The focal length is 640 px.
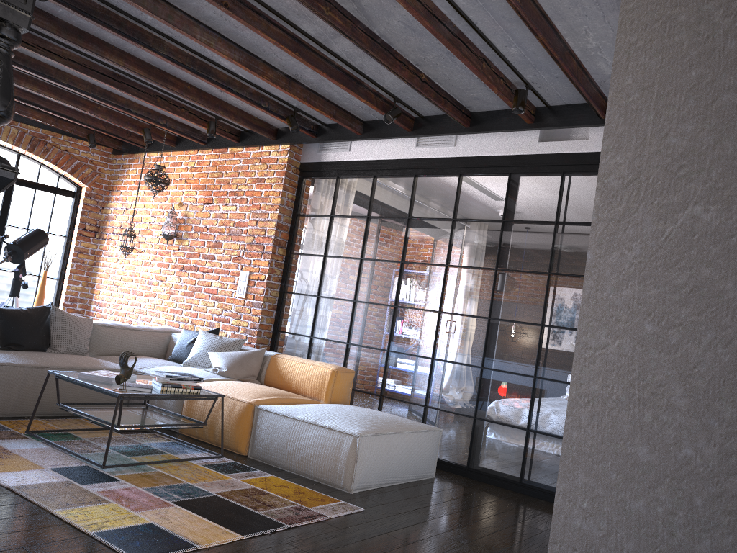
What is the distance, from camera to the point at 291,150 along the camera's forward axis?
6.08 m

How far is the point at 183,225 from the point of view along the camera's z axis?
680cm

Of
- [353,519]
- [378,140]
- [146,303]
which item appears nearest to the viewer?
[353,519]

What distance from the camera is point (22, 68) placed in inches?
204

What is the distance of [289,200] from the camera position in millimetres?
6117

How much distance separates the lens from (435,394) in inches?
196

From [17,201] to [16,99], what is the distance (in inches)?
1541

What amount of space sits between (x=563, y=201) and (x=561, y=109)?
648 mm

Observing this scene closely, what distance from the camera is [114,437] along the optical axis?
4.17 m

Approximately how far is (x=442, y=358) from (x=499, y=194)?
4.40ft

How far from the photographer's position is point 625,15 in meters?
0.66

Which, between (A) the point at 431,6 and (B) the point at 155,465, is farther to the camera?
(B) the point at 155,465

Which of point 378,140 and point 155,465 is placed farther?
point 378,140

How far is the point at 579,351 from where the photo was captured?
0.63 m

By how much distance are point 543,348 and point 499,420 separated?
2.03 ft

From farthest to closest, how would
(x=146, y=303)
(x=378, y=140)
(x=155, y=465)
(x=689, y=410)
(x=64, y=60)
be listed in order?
(x=146, y=303)
(x=378, y=140)
(x=64, y=60)
(x=155, y=465)
(x=689, y=410)

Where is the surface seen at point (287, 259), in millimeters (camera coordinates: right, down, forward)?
(-774, -201, 6104)

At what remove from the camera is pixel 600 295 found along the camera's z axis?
63cm

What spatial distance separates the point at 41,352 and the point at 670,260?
510 centimetres

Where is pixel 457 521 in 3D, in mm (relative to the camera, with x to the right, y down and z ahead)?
(488, 1323, 3506)

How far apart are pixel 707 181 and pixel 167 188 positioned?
6591 mm

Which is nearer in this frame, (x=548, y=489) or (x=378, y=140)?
(x=548, y=489)

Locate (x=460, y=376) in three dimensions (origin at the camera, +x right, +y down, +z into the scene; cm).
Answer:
(71, 74, 488)
